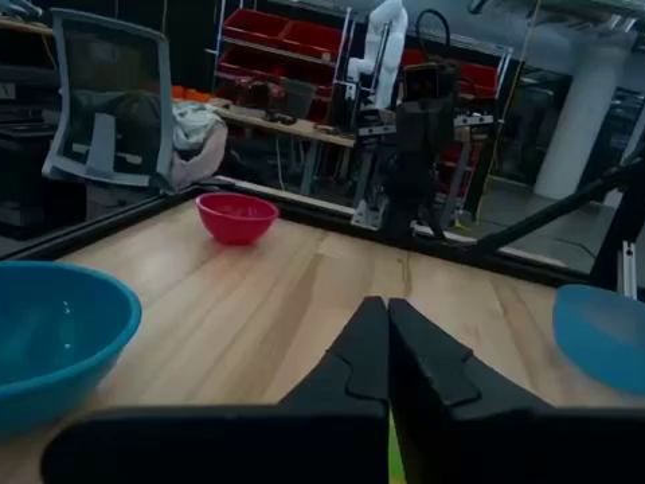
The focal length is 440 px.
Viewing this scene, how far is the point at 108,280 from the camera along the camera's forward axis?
1.132 feet

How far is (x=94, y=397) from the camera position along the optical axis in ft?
1.051

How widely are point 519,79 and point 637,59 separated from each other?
1.229 metres

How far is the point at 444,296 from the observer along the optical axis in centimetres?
59.7

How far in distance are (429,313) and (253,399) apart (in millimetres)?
270

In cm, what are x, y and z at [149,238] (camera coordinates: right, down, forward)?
(-22.8, -0.4, 59.6)

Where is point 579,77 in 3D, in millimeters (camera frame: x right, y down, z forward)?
(2767, -1772, 4459)

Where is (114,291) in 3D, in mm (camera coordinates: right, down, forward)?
(-155, 37, 338)

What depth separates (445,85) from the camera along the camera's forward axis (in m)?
0.586

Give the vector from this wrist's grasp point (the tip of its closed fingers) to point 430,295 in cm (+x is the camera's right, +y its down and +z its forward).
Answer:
(13.2, 5.4, 48.6)

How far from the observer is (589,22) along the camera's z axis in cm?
431.0

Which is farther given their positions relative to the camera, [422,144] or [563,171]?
[563,171]

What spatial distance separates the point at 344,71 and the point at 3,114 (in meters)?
2.303

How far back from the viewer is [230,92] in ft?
10.469

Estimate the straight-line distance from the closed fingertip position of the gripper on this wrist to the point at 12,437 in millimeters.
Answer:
289

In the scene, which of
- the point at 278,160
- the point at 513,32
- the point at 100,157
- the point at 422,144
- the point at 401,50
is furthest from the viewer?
the point at 513,32

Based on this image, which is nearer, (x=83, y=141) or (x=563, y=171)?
(x=83, y=141)

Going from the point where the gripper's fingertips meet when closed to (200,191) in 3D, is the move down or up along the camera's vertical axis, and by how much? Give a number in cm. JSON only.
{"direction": "up", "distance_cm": 11.0}

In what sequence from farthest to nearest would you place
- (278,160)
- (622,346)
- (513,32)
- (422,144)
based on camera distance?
(513,32)
(278,160)
(422,144)
(622,346)

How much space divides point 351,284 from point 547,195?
497.0 centimetres

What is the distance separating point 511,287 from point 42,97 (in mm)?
3620

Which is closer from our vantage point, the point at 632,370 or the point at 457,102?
the point at 632,370

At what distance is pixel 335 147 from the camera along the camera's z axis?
3167mm

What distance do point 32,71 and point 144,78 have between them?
1.705 metres

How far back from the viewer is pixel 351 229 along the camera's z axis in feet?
2.498

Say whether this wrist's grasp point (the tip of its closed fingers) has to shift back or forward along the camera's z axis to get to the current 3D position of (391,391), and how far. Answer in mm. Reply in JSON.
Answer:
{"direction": "back", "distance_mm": 21}

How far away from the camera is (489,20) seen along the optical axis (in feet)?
14.670
